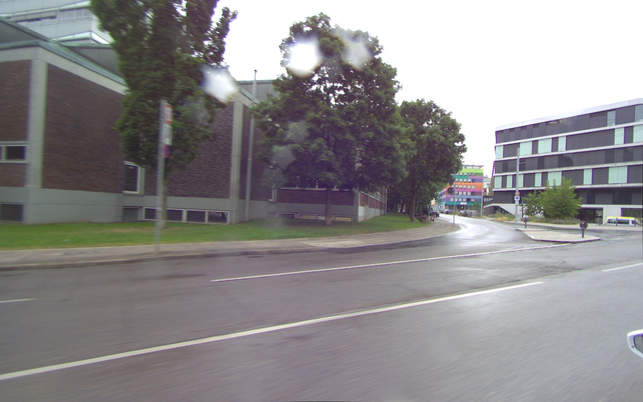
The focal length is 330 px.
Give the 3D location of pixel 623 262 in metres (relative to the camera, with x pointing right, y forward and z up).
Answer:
(8.62, 9.50, -1.62)

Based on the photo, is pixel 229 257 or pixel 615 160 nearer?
pixel 229 257

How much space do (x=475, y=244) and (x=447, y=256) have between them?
3885 mm

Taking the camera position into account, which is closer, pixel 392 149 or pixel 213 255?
pixel 213 255

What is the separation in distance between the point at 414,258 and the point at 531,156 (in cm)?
7962

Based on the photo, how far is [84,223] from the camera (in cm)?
1681

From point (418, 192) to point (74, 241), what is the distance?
1404 inches

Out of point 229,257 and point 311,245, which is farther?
point 311,245

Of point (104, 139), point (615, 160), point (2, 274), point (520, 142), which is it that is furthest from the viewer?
point (520, 142)

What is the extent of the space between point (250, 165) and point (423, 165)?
48.8 feet

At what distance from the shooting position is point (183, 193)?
878 inches

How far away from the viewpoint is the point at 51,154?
676 inches

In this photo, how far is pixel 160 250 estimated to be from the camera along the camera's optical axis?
9.96 m

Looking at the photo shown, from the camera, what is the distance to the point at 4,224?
49.7ft

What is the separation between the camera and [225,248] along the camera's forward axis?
1066 centimetres

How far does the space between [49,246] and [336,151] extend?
50.5 ft

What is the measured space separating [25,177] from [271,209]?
15.7m

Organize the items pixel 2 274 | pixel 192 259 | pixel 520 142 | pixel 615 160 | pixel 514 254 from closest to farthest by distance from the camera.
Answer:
pixel 2 274 < pixel 192 259 < pixel 514 254 < pixel 615 160 < pixel 520 142

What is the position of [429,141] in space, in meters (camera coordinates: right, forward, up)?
(8.54, 26.69, 4.82)

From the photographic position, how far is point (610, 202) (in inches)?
2445

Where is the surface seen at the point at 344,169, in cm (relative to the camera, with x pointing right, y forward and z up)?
(156, 2496, 247)

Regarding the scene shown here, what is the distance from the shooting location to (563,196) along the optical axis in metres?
45.5

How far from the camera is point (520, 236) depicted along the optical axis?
18.0 meters
